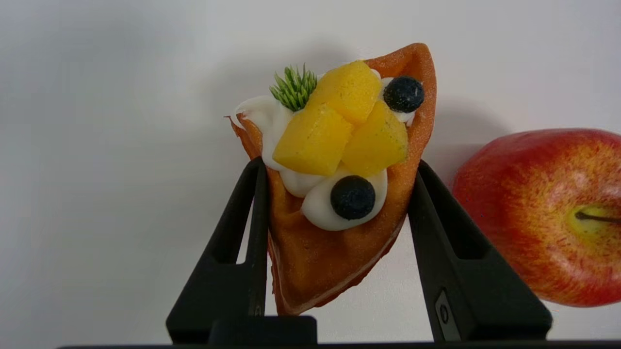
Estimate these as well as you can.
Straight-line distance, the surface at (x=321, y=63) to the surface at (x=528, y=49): 125 millimetres.
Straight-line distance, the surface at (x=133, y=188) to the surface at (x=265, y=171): 96 millimetres.
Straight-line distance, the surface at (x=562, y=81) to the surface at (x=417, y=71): 133 millimetres.
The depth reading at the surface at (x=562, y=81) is 187 millimetres.
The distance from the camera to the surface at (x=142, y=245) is 169 millimetres.
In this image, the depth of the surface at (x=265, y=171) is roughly 116 millimetres.
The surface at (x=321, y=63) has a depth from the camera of 176 millimetres.
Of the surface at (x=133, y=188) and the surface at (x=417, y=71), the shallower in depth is the surface at (x=417, y=71).
